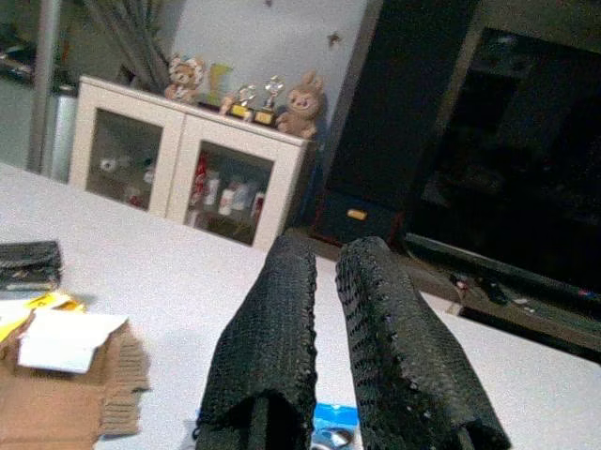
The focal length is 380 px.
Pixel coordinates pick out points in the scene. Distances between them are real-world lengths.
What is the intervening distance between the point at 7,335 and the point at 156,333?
0.113m

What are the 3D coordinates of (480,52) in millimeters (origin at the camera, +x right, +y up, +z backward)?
(483, 454, -1003)

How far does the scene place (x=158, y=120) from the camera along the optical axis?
107.4cm

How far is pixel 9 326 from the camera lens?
0.272 meters

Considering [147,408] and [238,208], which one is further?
[238,208]

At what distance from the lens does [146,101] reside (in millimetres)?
1066

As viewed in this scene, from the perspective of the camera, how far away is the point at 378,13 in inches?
36.60

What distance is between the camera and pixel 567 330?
0.931 metres

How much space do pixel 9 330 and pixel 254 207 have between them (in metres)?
0.874

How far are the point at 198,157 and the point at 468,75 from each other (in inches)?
30.90

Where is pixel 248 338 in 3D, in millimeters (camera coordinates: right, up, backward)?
(-9, -19, -62)

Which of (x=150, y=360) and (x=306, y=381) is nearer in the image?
(x=306, y=381)

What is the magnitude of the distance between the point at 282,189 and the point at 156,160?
1.401ft

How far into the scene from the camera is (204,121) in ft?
3.466

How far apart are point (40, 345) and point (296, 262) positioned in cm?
25.0

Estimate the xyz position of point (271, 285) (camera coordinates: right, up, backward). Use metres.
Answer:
(-0.005, -0.012, -0.072)

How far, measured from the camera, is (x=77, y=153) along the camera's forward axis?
113.1 cm

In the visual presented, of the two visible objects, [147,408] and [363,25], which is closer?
[147,408]

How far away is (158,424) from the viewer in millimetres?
255

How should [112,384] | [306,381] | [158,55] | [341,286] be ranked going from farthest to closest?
[158,55]
[112,384]
[341,286]
[306,381]

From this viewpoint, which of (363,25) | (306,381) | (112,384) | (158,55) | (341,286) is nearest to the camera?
(306,381)

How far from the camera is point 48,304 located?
0.305 meters

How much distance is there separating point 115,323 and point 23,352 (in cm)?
6.6
